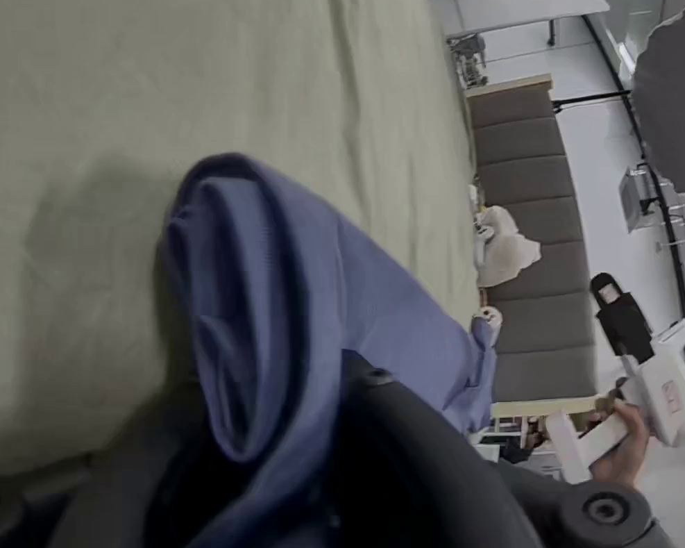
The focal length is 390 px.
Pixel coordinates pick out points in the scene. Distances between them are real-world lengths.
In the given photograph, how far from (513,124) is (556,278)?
580 millimetres

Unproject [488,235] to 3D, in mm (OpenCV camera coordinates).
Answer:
(407, -94, 1049)

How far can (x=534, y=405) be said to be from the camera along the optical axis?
1.013 m

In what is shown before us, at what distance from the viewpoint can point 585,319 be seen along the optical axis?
1.077 m

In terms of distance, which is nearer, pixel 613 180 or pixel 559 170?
pixel 559 170

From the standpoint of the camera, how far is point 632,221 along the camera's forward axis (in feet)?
18.634

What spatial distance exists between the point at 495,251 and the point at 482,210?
182 millimetres

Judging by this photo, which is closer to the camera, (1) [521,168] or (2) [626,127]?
(1) [521,168]

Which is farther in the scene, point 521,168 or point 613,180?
point 613,180

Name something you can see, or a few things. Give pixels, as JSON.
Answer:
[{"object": "shirt", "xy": [266, 299]}]

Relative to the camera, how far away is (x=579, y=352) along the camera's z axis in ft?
3.476

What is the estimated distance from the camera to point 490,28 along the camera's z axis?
7.988ft

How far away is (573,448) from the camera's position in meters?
0.413

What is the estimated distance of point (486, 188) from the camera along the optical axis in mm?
1288

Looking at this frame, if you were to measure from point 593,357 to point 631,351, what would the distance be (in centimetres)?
78.4

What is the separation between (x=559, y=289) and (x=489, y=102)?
0.744 m

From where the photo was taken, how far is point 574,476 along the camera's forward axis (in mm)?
405

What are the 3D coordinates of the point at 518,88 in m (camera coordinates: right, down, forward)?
(0.702, -0.676, 1.316)
